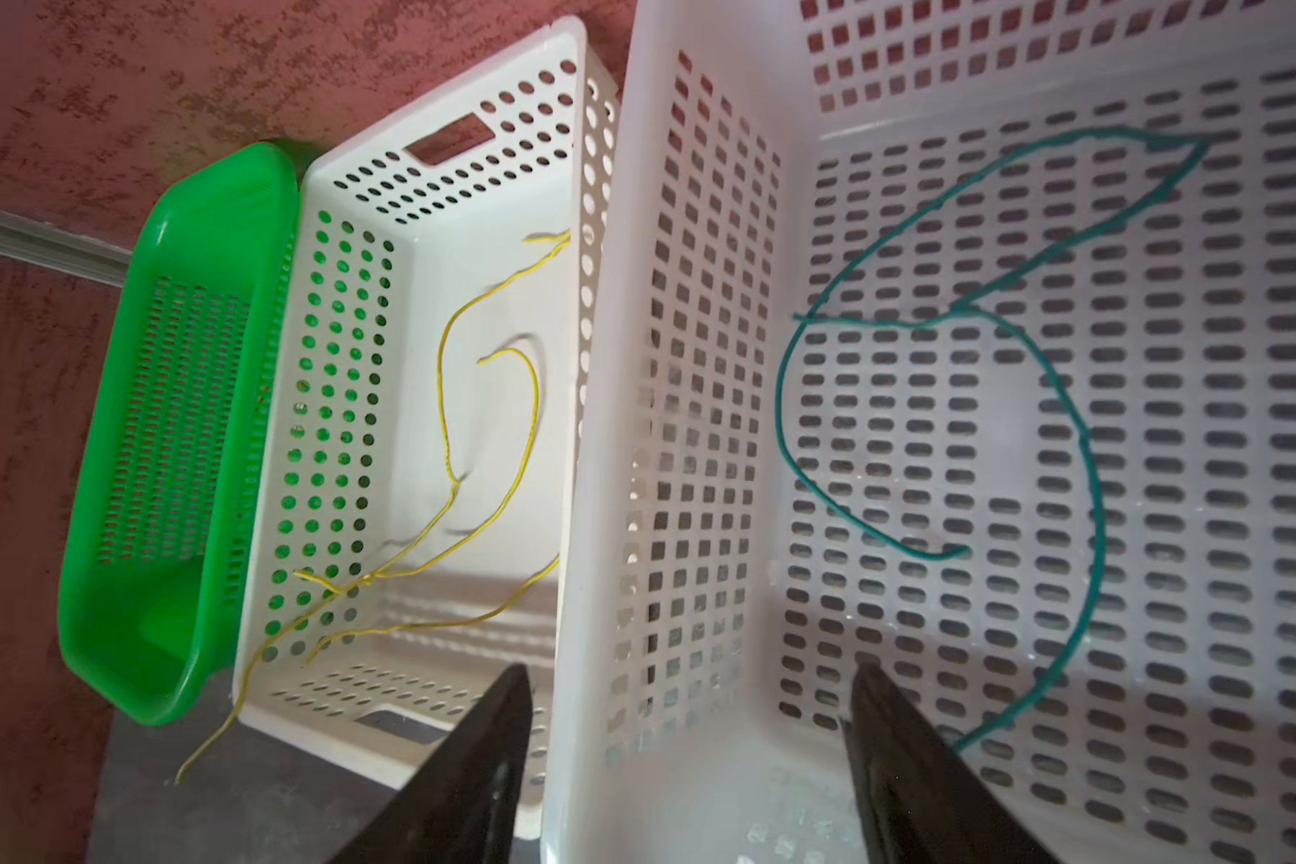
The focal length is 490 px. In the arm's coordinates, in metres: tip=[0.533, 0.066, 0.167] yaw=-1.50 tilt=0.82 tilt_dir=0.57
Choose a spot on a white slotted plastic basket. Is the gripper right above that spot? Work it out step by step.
White slotted plastic basket: at (808, 115)
Where the gripper would land: (829, 614)
Gap right in the image: about 0.010 m (measured in the arm's xy plane; from this camera angle, the point appears left of the landing spot)
Gap up in the image: about 0.219 m
Image right, in the arm's axes = (cos(yaw), sin(yaw)) = (cos(-1.50), sin(-1.50)) = (0.071, -0.997)
Image up, in the arm's axes = (-sin(yaw), cos(yaw)) = (0.997, 0.071)
Move = gap right * image right + gap up * image up = 0.010 * (0.071, -0.997) + 0.219 * (0.997, 0.071) = (0.219, 0.006) m
Goal = tip + move = (0.533, 0.066) + (0.219, 0.006) = (0.752, 0.072) m
Distance to move = sqrt(0.219^2 + 0.006^2) = 0.219 m
Lined up (within 0.02 m)? 0.219 >= 0.02, so no
